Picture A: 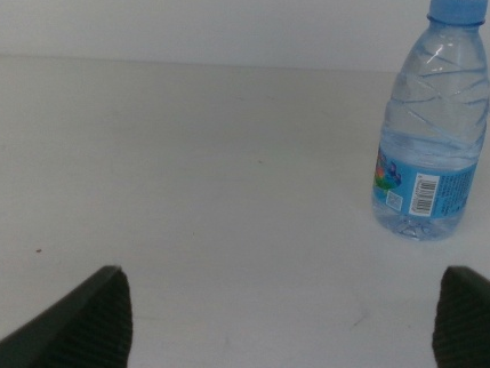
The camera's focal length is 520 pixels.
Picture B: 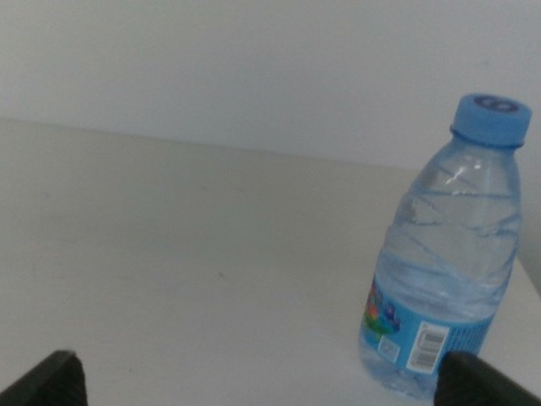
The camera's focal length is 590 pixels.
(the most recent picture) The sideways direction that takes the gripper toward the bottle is right.
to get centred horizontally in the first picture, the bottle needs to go left.
